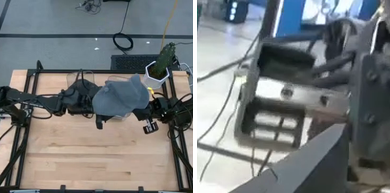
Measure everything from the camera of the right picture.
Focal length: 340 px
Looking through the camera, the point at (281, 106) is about 18 cm away.
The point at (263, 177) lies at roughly 8 cm from the camera.
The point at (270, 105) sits 18 cm from the camera.
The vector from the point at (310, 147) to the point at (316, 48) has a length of 11 cm.
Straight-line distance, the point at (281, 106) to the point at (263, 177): 10 cm.
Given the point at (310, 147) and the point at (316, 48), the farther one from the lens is the point at (316, 48).
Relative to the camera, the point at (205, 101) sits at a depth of 328 cm.
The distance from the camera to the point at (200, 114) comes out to 301 cm.
